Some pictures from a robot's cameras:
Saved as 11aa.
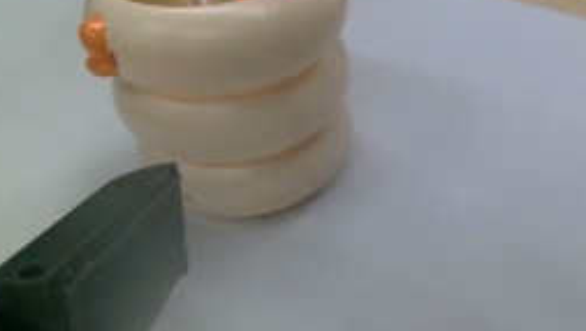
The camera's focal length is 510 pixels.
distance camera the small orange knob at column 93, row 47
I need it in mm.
approximately 182 mm
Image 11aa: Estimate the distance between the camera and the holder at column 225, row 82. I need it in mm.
approximately 178 mm
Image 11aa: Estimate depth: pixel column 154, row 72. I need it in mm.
approximately 178 mm
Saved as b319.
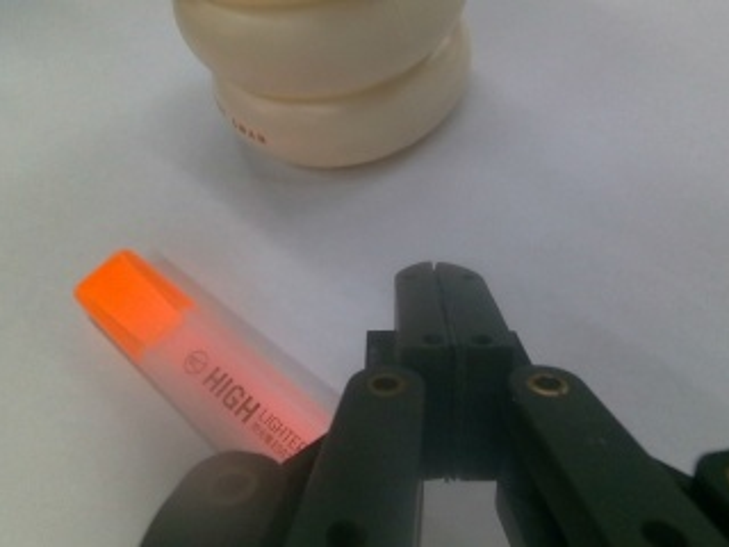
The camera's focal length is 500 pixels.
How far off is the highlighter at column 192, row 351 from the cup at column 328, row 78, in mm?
approximately 91 mm
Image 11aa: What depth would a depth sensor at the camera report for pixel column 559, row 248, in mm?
approximately 196 mm
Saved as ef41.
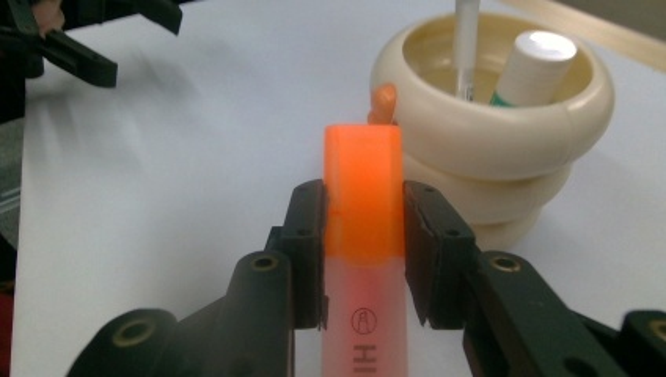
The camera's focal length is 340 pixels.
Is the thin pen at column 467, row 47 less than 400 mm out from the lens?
yes
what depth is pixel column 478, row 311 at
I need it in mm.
approximately 65 mm
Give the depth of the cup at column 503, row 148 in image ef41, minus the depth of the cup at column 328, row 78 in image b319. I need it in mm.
-27 mm
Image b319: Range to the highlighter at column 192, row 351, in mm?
approximately 144 mm
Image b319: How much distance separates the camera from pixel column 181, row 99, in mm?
approximately 232 mm
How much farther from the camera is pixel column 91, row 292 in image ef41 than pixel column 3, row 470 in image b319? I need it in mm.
38 mm
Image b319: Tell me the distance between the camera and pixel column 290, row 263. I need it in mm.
approximately 172 mm
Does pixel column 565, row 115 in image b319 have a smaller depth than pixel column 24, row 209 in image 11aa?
yes
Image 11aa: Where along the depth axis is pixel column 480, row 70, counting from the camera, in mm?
approximately 300 mm
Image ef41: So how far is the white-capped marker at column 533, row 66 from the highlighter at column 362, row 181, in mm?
approximately 112 mm
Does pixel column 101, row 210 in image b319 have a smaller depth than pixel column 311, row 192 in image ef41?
no
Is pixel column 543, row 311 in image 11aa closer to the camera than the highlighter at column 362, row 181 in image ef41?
no
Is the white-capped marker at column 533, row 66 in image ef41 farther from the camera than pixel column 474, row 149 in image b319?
no
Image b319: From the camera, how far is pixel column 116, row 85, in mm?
approximately 246 mm
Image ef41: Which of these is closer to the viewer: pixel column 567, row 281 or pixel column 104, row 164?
pixel column 567, row 281
